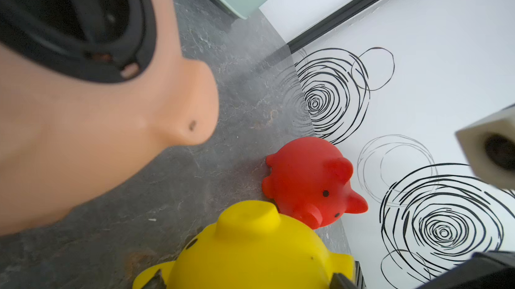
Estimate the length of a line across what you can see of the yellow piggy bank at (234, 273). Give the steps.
True span ≈ 12.0 cm
Edge pixels: (141, 273), (354, 273)
Span in pixels = 354 - 141 = 213 px
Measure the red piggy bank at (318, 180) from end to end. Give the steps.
True span ≈ 10.3 cm
Edge pixels: (271, 198), (352, 167)
Span in pixels = √((352 - 271)² + (198 - 167)²) = 87 px
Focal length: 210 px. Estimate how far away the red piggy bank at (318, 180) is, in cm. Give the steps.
Distance from the camera = focal length × true span / span in pixels = 210 × 10.3 / 87 = 24.9 cm
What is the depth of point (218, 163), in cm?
21.8
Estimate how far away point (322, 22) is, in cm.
68.6
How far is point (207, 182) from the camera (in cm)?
19.6
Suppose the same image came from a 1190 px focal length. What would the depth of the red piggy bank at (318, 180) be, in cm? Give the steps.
Distance from the camera = focal length × true span / span in pixels = 1190 × 10.3 / 87 = 140.9 cm
